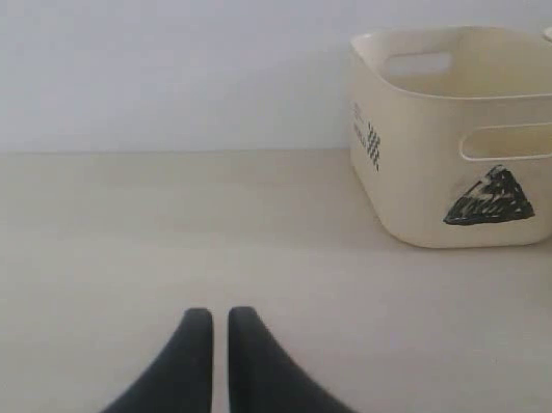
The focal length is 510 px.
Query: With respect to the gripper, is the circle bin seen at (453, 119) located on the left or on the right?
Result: right
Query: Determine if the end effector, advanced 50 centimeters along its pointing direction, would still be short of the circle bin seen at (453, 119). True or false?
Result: False.
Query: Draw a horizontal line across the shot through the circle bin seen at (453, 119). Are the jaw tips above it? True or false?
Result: False.
